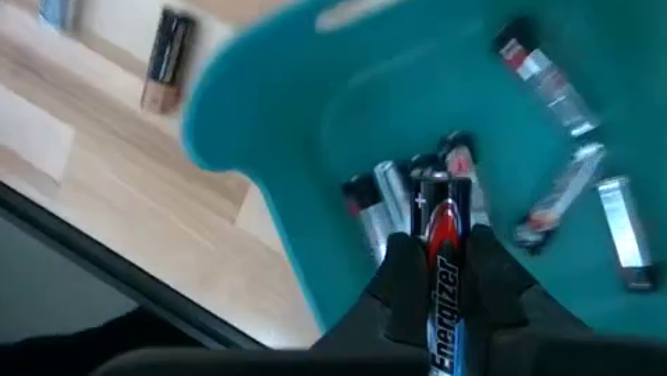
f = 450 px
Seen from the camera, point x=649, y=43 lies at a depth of 161 mm.
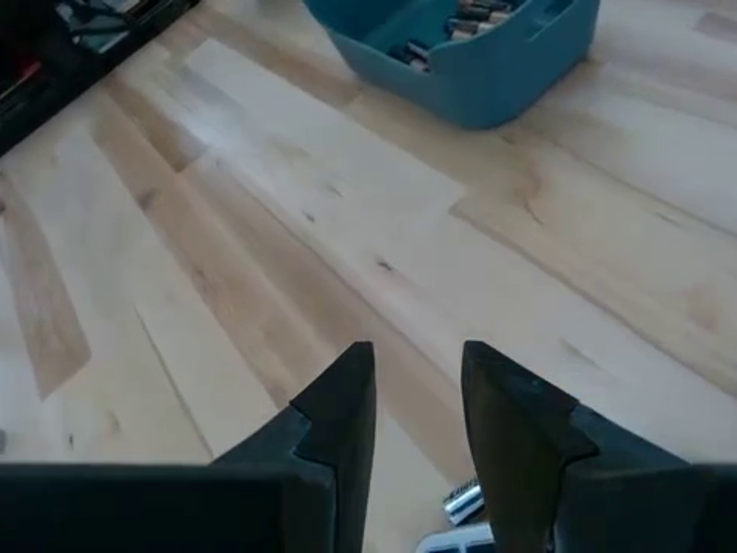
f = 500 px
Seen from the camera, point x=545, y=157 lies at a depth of 308 mm.
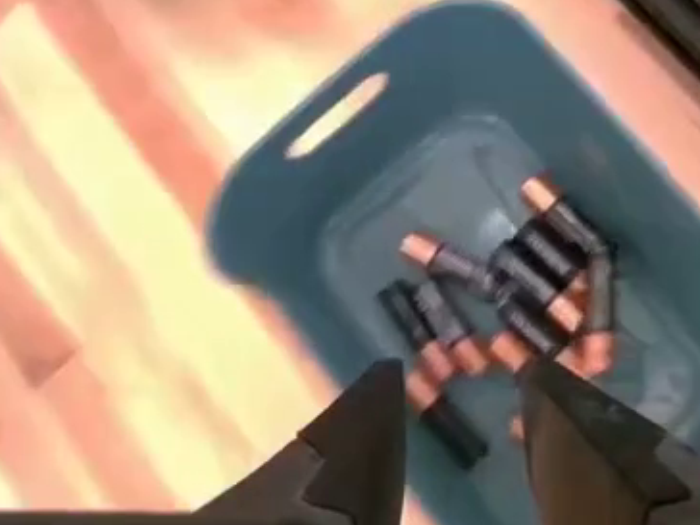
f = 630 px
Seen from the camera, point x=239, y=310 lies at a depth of 313 mm.
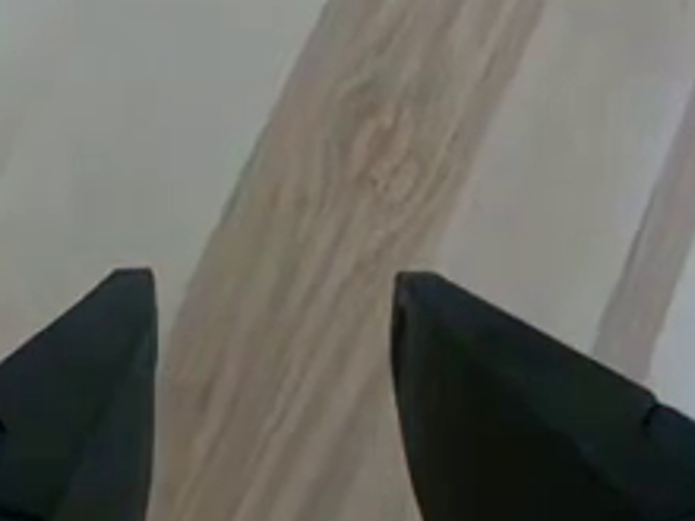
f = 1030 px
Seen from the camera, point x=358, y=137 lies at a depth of 223 mm.
